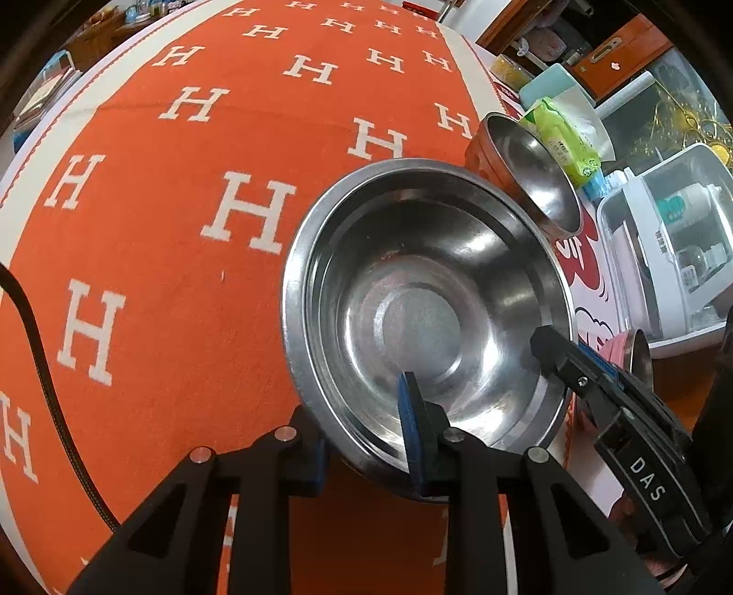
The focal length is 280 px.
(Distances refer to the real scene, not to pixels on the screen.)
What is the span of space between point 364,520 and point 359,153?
0.221 m

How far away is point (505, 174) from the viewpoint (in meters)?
0.138

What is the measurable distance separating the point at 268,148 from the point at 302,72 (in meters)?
0.113

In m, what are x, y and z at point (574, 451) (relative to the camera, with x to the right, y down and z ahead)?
(0.194, 0.130, 0.183)

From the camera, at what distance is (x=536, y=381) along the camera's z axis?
128 mm

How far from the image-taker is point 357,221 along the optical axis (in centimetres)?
11.8

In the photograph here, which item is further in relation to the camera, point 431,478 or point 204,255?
point 204,255

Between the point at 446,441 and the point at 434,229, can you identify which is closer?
the point at 446,441

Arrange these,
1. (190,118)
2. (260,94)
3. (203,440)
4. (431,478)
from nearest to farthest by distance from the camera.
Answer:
(431,478), (203,440), (190,118), (260,94)

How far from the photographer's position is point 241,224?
0.432ft

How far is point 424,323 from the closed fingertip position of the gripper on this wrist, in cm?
4.6

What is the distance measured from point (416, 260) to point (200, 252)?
0.113 metres

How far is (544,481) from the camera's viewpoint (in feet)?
0.173

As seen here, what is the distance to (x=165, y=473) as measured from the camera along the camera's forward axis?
3.53 inches

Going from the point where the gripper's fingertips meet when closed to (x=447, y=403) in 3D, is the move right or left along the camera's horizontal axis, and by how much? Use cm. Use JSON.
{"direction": "right", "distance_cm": 4.4}

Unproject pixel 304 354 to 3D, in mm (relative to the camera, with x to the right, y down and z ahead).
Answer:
(-18, 13, 81)

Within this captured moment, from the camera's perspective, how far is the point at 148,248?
0.363 ft

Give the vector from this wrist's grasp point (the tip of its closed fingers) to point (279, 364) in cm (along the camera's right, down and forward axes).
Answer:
(-3.9, -1.0, -0.7)

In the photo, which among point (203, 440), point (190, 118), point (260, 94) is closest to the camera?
point (203, 440)

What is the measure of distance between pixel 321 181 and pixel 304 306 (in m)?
0.103

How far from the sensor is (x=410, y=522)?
12.3 centimetres

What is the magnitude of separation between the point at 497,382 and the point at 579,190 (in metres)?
0.397

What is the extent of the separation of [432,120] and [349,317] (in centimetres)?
20.8

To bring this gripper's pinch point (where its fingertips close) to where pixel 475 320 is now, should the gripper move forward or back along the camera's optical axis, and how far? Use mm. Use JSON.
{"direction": "forward", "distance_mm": 25}

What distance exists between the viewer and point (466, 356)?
0.151 meters

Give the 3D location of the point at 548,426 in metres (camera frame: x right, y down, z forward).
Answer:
(0.089, 0.056, 0.108)

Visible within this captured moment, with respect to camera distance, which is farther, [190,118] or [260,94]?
[260,94]
